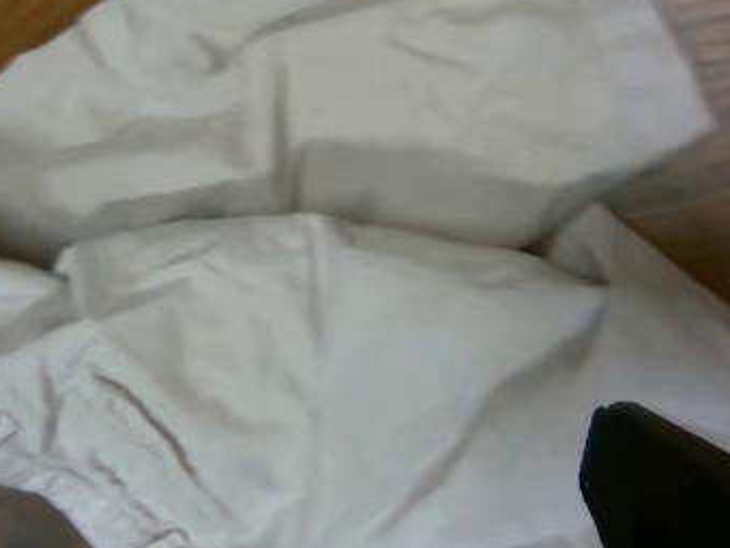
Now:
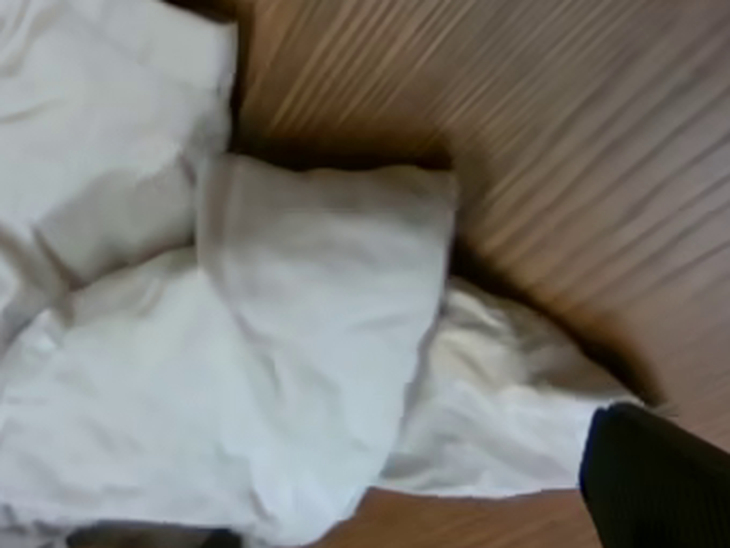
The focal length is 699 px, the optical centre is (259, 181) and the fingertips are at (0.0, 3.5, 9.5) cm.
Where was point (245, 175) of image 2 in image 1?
[634, 241]
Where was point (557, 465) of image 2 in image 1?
out of view
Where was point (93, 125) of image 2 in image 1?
[493, 108]
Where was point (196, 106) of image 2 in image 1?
[631, 160]
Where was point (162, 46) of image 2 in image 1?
[651, 102]
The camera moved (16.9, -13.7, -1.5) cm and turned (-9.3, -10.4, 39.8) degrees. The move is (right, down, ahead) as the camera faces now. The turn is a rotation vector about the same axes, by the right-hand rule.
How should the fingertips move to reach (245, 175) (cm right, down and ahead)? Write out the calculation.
In image 1: (634, 241)
Lens distortion: small
Without the rotation = (634, 241) rotated by (9.3, 10.4, -39.8) degrees = (723, -205)
Shift in x = 723 - 245 = 478 px
Pixels from centre = 723 - 259 = 464 px
Depth = (focal length · move right - pixels from centre · move ahead) / shift = (699 · 16.9 - 464 · (-1.5)) / 478 = (11813.1 - (-696)) / 478 = 12509.1 / 478 = 26.2 cm
Right of the camera = (x - centre x) · depth / focal length = (245 - 259) · 26.2 / 699 = -0.5 cm
Down from the camera = (y - centre y) · depth / focal length = (175 - 181) · 26.2 / 699 = -0.2 cm
From the fingertips = (right, down, depth) - fingertips = (-0.5, -0.2, 26.2) - (0.0, 3.5, 9.5) = (-0.5, -3.7, 16.7) cm
Between the fingers? no
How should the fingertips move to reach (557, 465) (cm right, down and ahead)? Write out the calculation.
In image 1: out of view, so can't triangulate
Estimated depth ≈ 26.7 cm
Right of the camera = (x - centre x) · depth / focal length = (557 - 259) · 26.7 / 699 = 11.4 cm
Down from the camera = (y - centre y) · depth / focal length = (465 - 181) · 26.7 / 699 = 10.8 cm
From the fingertips = (right, down, depth) - fingertips = (11.4, 10.8, 26.7) - (0.0, 3.5, 9.5) = (11.4, 7.3, 17.2) cm
Between the fingers? no
